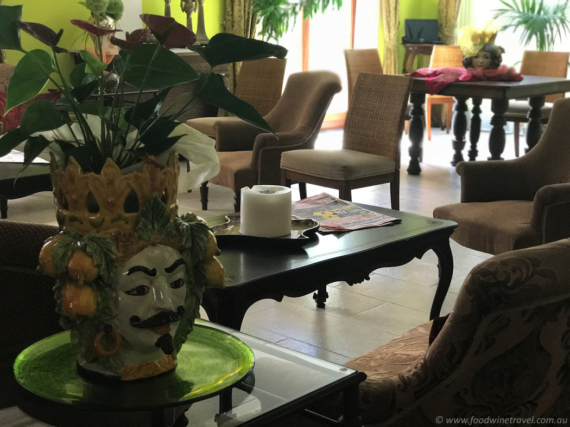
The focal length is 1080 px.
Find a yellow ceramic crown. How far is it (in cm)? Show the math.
Pixel: (111, 194)
Opposite edges: (56, 203), (177, 183)
Size in the image = √((177 − 56)² + (203 − 183)²) = 123 px
True size ≈ 21.9 cm
Depth = focal length × true size / size in the image = 1080 × 21.9 / 123 = 192.3 cm
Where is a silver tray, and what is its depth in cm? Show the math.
Pixel: (293, 238)
Opposite edges: (209, 228), (316, 232)
Size in the image = √((316 − 209)² + (232 − 228)²) = 107 px
True size ≈ 31.1 cm
Depth = focal length × true size / size in the image = 1080 × 31.1 / 107 = 313.9 cm
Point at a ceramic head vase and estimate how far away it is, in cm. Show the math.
Pixel: (127, 267)
Opposite edges: (110, 160), (139, 377)
Size in the image = √((139 − 110)² + (377 − 160)²) = 219 px
True size ≈ 39.4 cm
Depth = focal length × true size / size in the image = 1080 × 39.4 / 219 = 194.3 cm
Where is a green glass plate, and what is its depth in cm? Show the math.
Pixel: (160, 390)
Opposite edges: (17, 380), (251, 368)
Size in the image = √((251 − 17)² + (380 − 368)²) = 234 px
True size ≈ 43.7 cm
Depth = focal length × true size / size in the image = 1080 × 43.7 / 234 = 201.7 cm
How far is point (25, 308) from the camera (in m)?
2.44
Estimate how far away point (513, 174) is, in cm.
411.0
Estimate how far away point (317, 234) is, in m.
3.20
